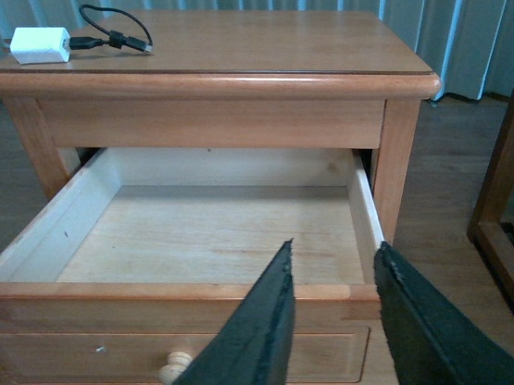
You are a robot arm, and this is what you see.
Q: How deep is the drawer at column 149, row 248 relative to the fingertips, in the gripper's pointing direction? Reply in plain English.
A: Around 0.25 metres forward.
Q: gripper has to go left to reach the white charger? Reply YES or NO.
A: YES
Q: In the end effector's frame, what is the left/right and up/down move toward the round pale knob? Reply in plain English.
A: Slide 0.10 metres to the left and 0.20 metres down.
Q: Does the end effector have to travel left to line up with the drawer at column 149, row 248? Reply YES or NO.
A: YES
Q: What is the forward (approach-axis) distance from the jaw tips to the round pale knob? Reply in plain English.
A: 0.09 metres ahead.
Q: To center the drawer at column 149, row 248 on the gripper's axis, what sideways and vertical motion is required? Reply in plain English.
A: The in-plane displacement from the gripper axis to the drawer at column 149, row 248 amounts to 0.18 metres to the left and 0.23 metres down.
